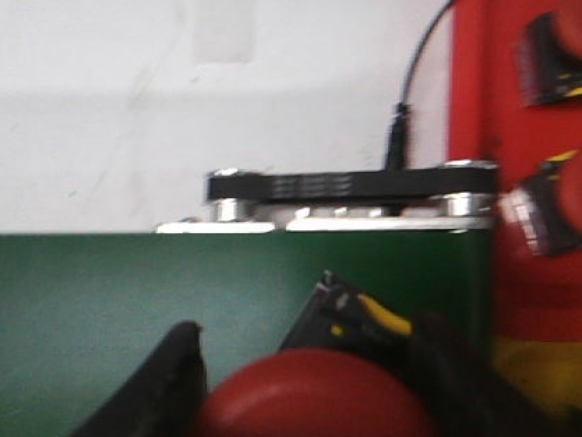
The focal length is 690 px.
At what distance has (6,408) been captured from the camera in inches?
10.16

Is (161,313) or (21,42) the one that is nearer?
(161,313)

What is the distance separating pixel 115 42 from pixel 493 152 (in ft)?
0.637

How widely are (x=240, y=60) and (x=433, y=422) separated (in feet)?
0.886

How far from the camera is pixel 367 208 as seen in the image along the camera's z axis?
10.45 inches

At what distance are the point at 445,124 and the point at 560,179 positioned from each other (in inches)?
3.47

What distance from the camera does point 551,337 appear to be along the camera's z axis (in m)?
0.283

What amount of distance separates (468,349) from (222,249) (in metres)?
0.165

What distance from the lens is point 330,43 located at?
1.107 ft

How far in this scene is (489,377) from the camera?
0.091 m

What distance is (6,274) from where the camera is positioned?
262mm

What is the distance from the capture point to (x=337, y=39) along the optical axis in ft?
1.107

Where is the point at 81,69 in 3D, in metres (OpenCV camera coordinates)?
(-0.105, -0.075, 0.345)

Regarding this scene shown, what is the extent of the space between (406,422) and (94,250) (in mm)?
192

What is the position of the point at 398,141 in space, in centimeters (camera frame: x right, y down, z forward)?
(5.0, -3.5, 31.5)

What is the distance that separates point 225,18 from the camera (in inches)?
13.50

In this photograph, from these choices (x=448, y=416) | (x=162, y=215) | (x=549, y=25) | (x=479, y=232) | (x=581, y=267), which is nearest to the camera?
(x=448, y=416)

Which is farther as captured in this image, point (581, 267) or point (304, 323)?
point (581, 267)

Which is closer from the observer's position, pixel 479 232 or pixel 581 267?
pixel 479 232

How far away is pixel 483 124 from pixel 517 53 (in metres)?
0.044

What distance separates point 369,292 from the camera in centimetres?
25.2

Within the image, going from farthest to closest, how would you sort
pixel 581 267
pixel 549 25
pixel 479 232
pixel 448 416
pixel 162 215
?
1. pixel 162 215
2. pixel 581 267
3. pixel 549 25
4. pixel 479 232
5. pixel 448 416

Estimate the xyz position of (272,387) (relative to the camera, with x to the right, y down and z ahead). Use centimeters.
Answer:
(-0.2, 2.2, 9.2)
